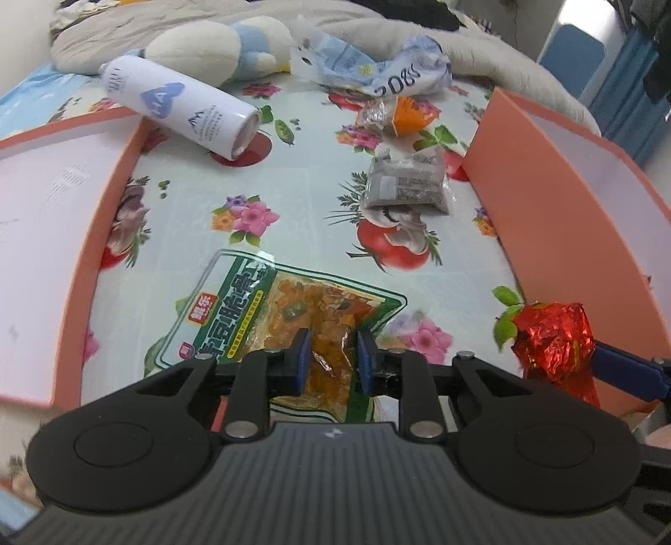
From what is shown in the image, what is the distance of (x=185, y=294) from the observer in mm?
206

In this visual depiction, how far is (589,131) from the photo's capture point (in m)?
0.308

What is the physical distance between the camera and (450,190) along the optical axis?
0.332 meters

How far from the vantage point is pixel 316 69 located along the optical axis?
1.315 feet

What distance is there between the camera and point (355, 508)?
4.0cm

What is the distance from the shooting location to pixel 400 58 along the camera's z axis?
15.09 inches

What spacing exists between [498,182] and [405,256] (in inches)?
5.58

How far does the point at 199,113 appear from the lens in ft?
0.817

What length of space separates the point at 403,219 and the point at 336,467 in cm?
25.7

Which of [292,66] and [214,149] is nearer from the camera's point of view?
[214,149]

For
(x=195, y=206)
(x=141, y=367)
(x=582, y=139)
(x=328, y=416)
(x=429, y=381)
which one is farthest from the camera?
(x=582, y=139)

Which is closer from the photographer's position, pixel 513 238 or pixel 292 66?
pixel 513 238

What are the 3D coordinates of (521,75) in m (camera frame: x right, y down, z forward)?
(0.462, -0.464, 0.569)

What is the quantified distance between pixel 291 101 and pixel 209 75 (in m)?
0.119

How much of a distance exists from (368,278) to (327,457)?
19.1cm

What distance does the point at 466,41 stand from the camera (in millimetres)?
545

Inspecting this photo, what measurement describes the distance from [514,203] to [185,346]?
0.306 m

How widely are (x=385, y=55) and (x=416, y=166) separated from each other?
0.366m

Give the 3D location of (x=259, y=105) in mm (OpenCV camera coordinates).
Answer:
(-99, -207, 367)

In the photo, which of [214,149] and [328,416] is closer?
[328,416]

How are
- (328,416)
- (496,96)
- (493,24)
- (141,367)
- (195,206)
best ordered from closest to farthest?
1. (328,416)
2. (141,367)
3. (195,206)
4. (496,96)
5. (493,24)

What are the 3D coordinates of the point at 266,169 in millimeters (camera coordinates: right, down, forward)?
(-67, -92, 295)

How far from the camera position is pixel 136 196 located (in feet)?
0.819
